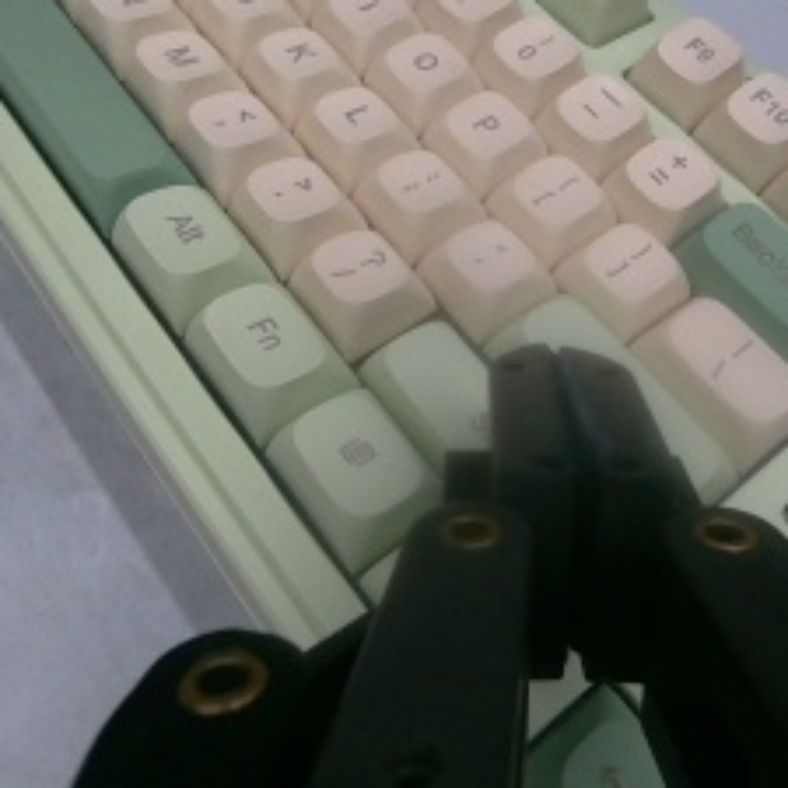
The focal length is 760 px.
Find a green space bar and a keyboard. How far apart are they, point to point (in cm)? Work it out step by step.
Green space bar: at (96, 138), depth ~ 12.5 cm
Keyboard: at (337, 180), depth ~ 13.2 cm
Difference across the image ~ 3.9 cm
Depth difference = 13.2 - 12.5 = 0.7 cm
Straight-line distance = sqrt(difference across the image**2 + depth difference**2) = sqrt(3.9**2 + 0.7**2) = 4.0 cm
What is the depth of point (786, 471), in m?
0.118
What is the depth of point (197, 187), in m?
0.125
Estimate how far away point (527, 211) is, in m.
0.130
